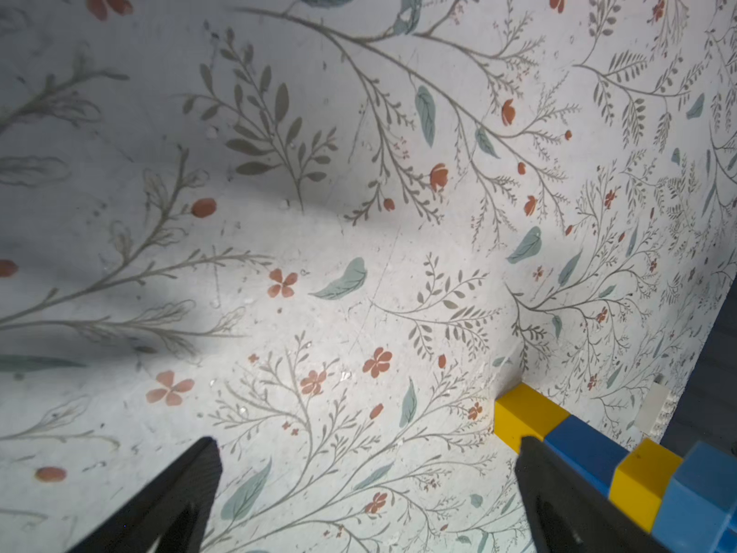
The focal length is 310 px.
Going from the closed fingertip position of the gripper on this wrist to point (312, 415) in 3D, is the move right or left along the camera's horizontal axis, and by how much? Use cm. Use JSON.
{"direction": "left", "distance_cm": 2.7}

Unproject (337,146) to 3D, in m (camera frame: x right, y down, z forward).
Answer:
(-0.012, -0.048, 0.123)

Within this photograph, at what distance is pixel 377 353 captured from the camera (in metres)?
0.162

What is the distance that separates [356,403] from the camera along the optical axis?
16.4 centimetres

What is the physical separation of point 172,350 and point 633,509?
23.5 centimetres

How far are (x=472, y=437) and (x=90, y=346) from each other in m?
0.232

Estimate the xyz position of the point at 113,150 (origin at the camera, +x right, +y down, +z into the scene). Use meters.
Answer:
(-0.075, -0.035, 0.090)

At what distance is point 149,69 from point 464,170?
13.3 cm

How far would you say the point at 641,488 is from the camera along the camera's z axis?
6.21 inches

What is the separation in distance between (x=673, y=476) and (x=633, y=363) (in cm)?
28.9

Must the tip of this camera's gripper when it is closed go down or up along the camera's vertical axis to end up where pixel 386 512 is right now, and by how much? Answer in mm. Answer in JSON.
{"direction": "down", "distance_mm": 94}

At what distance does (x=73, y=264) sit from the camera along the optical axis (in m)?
0.092

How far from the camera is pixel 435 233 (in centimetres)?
16.0

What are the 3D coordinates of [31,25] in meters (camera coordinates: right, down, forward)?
(-0.084, -0.059, 0.076)

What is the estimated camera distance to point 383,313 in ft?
0.515

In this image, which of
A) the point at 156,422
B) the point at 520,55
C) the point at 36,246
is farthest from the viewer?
the point at 520,55

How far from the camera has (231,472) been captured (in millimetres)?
138

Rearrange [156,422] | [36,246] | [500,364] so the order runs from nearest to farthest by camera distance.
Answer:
[36,246]
[156,422]
[500,364]

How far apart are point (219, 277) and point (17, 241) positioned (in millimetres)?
53

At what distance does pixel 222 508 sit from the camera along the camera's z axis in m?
0.140

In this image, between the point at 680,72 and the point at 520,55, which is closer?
the point at 520,55

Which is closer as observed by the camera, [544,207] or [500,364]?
[544,207]

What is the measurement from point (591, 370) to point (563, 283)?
0.132 metres

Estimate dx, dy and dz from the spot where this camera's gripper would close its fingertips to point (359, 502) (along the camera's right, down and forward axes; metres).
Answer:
(-0.004, 0.077, 0.091)

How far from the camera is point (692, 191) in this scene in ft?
1.035

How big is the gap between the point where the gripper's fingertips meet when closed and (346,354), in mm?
60
